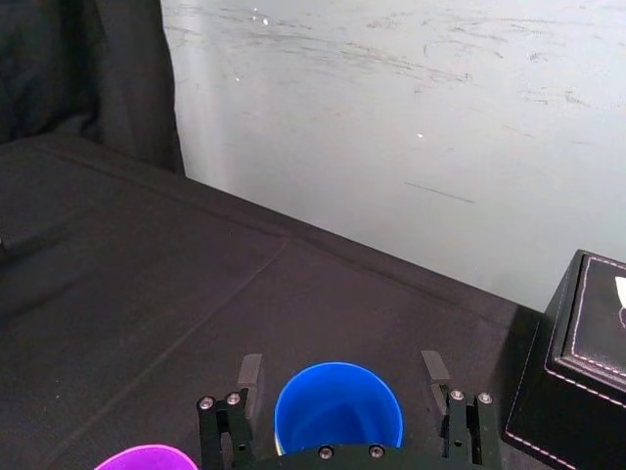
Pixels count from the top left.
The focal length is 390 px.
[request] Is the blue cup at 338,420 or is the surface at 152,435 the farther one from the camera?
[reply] the surface at 152,435
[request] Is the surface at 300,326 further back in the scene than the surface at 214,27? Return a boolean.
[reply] false
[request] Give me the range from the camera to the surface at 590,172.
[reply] around 20.1 in
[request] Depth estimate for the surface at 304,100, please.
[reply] around 28.3 in
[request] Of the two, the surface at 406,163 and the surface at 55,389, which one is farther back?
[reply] the surface at 406,163
